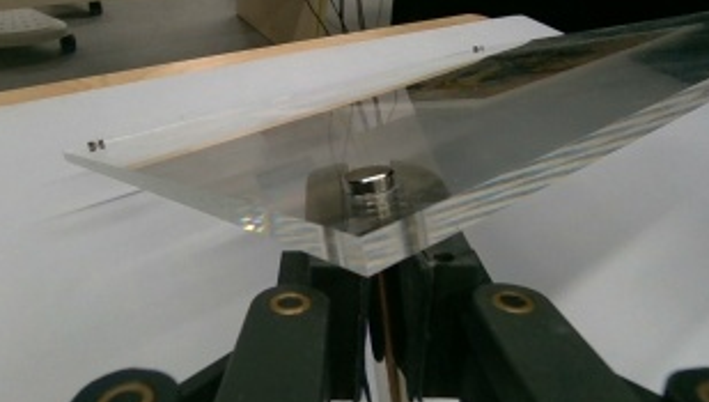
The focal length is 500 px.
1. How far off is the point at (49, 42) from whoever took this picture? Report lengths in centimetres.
approx. 159 centimetres
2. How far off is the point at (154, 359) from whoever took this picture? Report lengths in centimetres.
approx. 21 centimetres
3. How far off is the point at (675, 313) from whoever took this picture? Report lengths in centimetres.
approx. 28 centimetres
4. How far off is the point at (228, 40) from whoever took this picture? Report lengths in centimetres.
approx. 179 centimetres
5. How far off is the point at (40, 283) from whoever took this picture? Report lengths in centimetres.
approx. 22 centimetres
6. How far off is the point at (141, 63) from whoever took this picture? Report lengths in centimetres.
approx. 157 centimetres
